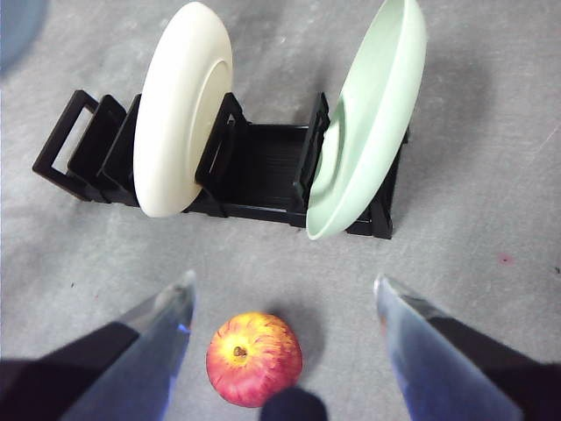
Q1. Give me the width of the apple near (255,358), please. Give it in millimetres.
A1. 72 millimetres.

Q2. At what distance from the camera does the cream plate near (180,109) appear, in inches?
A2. 11.6 inches.

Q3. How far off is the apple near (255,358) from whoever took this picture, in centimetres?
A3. 29.4 centimetres.

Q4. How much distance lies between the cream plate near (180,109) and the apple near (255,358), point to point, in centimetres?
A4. 19.4 centimetres.

